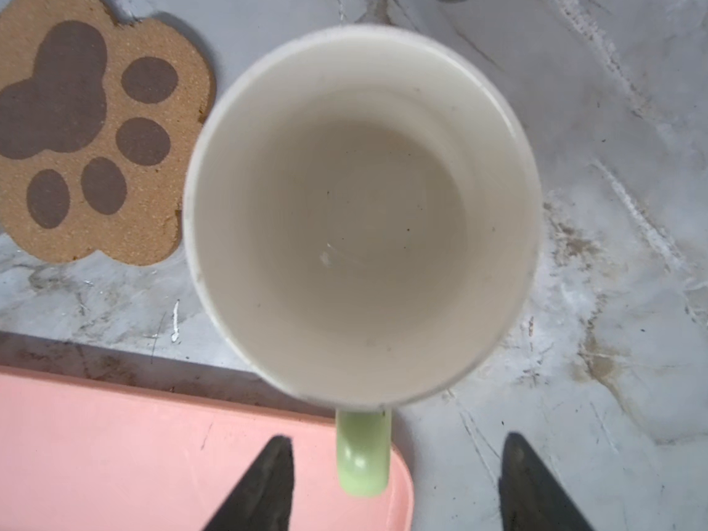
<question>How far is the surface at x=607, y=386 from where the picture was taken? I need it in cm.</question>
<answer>~21.0 cm</answer>
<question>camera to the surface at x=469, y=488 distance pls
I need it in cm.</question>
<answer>~22.3 cm</answer>
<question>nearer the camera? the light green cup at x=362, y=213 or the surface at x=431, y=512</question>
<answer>The light green cup at x=362, y=213</answer>
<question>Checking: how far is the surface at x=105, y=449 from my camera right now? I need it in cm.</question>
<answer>~22.7 cm</answer>
